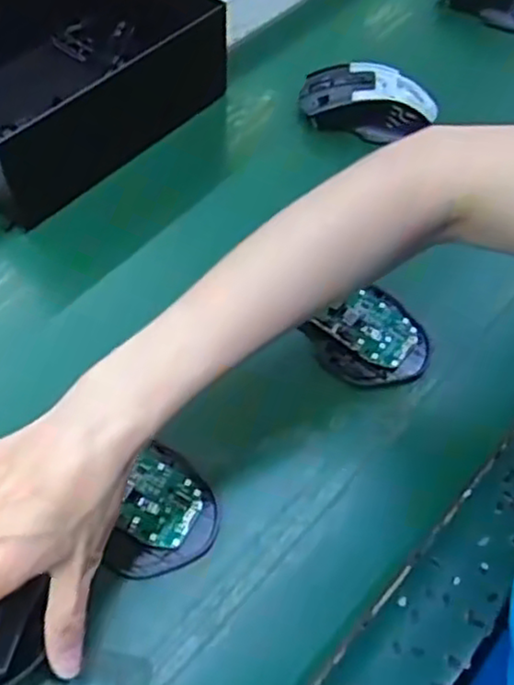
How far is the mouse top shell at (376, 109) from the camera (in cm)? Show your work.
Opposite edges: (302, 84), (436, 120)
Physical size ≈ 11.3 cm
Size in pixels = √((436 − 302)² + (120 − 84)²) = 139 px
Focal length ≈ 700 px
Distance = focal length × physical size ÷ size in pixels = 700 × 11.3 ÷ 139 = 56.9 cm
